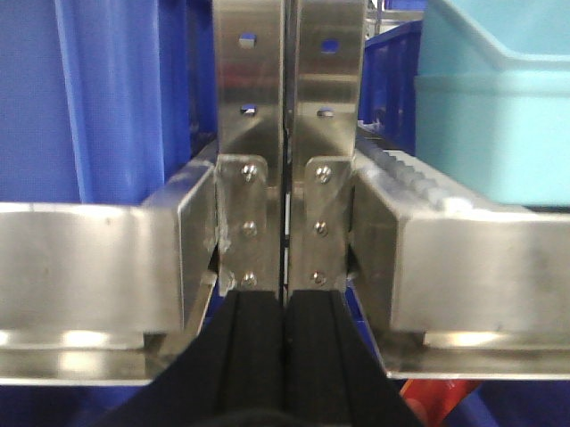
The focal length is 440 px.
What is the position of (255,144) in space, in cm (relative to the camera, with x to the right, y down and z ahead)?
(-2.2, -5.1, 32.5)

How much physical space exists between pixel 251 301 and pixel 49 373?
197 mm

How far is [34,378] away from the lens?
24.4cm

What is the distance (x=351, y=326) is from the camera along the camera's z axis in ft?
0.32

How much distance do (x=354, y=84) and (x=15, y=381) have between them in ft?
0.91

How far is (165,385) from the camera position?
0.07 metres

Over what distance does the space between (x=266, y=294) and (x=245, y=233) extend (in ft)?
0.82

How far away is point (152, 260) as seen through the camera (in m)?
0.22

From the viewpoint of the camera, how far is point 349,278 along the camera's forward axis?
1.227 ft

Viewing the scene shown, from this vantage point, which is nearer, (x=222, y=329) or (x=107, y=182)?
(x=222, y=329)

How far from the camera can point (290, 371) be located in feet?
0.27

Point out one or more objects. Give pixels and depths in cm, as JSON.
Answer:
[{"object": "bolted steel uprights", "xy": [288, 105], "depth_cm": 31.6}]

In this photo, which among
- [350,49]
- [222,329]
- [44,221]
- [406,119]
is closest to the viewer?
[222,329]

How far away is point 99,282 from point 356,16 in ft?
0.75

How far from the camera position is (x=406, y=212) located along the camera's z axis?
22.6cm

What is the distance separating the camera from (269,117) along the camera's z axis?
1.039ft

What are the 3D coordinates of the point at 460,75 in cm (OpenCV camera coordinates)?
(15.3, -12.1, 38.6)

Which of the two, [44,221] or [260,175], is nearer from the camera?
[44,221]
